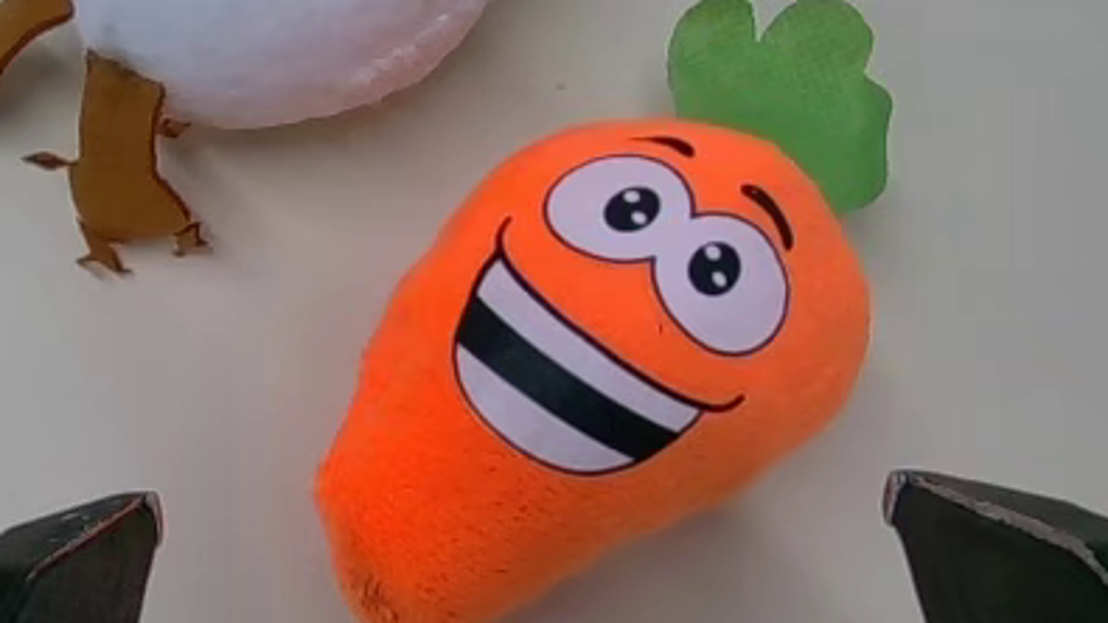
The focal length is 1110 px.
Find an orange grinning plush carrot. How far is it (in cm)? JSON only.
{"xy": [635, 321], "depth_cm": 15.2}
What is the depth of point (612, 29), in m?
0.20
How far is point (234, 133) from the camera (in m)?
0.21
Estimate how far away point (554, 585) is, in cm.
17.0
